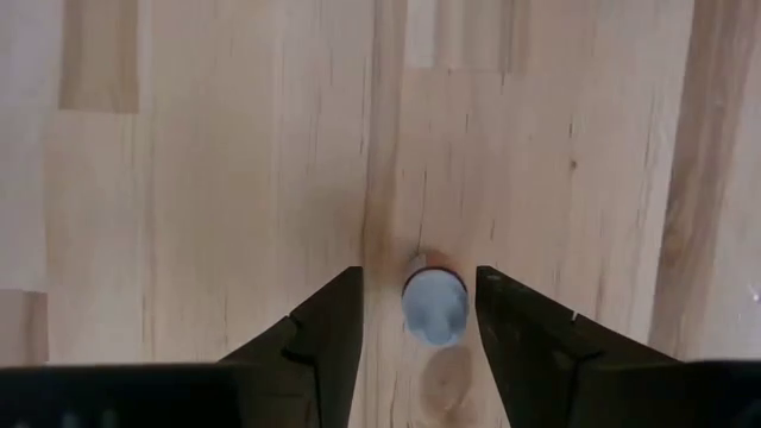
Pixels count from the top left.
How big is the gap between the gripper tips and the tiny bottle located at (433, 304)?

0.5 inches

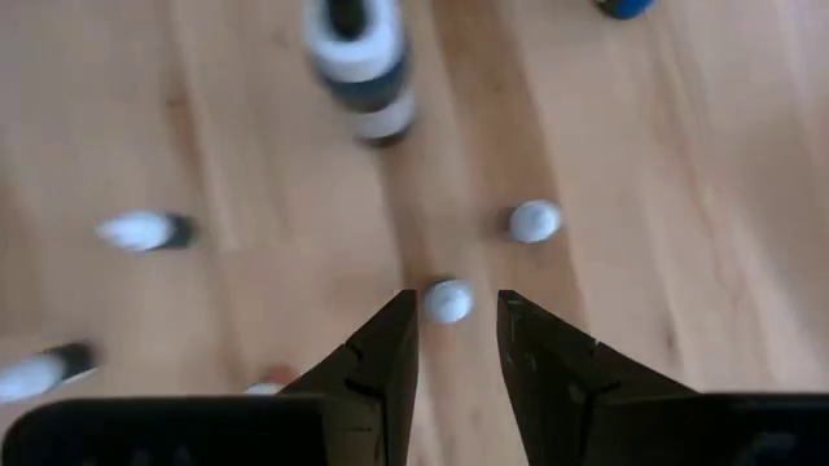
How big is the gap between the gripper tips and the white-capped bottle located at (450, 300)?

2.6 inches

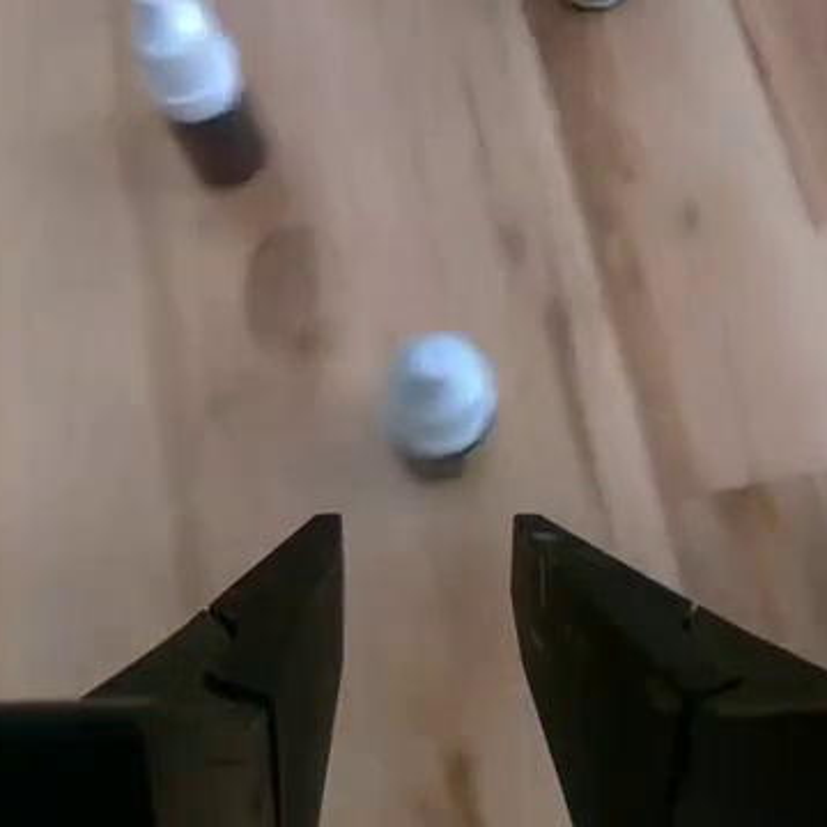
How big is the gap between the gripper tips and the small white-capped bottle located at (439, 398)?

0.8 inches

